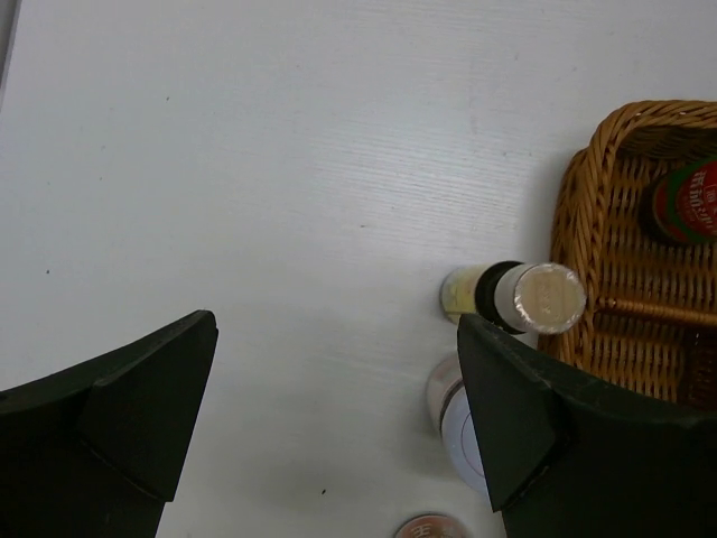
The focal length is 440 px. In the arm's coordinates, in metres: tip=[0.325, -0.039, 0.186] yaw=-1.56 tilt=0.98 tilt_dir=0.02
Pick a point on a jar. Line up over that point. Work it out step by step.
Jar: pixel (450, 409)
Spot straight below the gripper: (350, 317)
Offset right in the picture: about 0.055 m
Offset up in the picture: about -0.048 m
Picture right, in the arm's axes = (cos(yaw), sin(yaw)) = (cos(-1.56), sin(-1.56)) = (0.011, -1.000)
Picture up, in the arm's axes = (-sin(yaw), cos(yaw)) = (1.000, 0.011)
Move = offset right * picture right + offset up * picture up = 0.055 * (0.011, -1.000) + (-0.048) * (1.000, 0.011) = (-0.047, -0.056) m
New position = tip + move = (0.325, -0.039) + (-0.047, -0.056) = (0.278, -0.095) m
Length of the move = sqrt((-0.047)^2 + (-0.056)^2) = 0.073 m
Lined up already (within 0.02 m)? 0.073 >= 0.02, so no
